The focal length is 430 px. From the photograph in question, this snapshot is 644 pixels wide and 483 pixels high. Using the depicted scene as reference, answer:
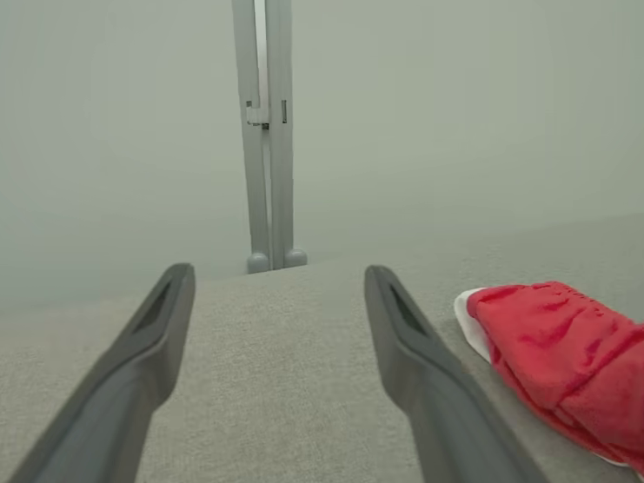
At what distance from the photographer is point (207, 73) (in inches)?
23.82

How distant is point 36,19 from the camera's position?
504mm

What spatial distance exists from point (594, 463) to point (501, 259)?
0.253 meters

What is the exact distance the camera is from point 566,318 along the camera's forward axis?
28.8 centimetres

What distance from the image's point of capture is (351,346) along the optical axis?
0.330 meters

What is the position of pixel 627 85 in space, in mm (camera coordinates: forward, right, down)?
(865, 571, -293)

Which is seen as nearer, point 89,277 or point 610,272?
point 610,272

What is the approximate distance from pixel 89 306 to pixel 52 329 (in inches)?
1.64

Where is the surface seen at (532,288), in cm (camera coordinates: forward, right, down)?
(32.7, 15.2, 3.5)

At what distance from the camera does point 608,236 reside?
0.542m

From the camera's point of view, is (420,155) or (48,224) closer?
(48,224)

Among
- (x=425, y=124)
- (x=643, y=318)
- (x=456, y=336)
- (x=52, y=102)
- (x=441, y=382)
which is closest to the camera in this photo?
(x=441, y=382)

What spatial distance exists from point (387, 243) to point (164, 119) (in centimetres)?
45.7

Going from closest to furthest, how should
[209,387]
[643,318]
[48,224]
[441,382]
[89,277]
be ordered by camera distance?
[441,382]
[209,387]
[643,318]
[48,224]
[89,277]

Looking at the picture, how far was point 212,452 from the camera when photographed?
0.240 m

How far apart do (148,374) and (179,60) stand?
23.96 inches

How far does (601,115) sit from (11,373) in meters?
1.024

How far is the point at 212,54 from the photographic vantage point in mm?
598

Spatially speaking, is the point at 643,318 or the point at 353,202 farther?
the point at 353,202

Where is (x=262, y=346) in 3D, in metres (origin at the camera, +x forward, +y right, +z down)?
(0.327, -0.047, 0.082)

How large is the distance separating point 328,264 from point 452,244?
0.154 metres

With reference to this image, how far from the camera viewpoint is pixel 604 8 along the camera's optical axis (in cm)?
77.8

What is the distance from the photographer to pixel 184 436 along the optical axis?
9.75 inches
